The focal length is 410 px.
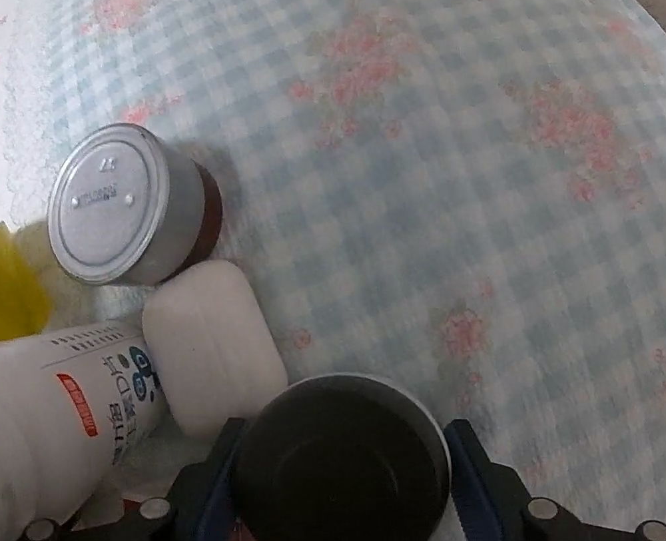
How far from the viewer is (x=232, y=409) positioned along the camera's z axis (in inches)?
4.75

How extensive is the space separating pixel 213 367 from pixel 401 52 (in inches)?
5.42

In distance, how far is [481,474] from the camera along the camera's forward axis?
82 mm

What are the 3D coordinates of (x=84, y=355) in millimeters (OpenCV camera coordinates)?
(-72, 22, 101)

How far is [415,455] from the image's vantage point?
86 millimetres

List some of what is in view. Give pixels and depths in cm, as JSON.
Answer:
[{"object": "checked cloth", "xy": [511, 170], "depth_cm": 13.5}, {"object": "black-lidded jar", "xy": [345, 477], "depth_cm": 8.5}]

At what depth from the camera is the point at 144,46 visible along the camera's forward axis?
0.166 m

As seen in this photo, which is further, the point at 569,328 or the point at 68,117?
the point at 68,117

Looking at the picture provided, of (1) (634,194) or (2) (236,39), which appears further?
(2) (236,39)

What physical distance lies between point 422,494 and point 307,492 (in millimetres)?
27

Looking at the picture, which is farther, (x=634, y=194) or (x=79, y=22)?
(x=79, y=22)

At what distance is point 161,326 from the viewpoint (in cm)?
12.6

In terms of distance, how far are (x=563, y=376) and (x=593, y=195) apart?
0.225ft

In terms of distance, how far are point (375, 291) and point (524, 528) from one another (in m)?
0.087

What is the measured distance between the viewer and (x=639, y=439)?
4.44 inches

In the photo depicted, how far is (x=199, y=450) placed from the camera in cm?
12.9

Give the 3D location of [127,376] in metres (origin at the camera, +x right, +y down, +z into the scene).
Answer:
(-0.064, 0.031, 0.113)

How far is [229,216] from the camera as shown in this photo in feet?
0.471
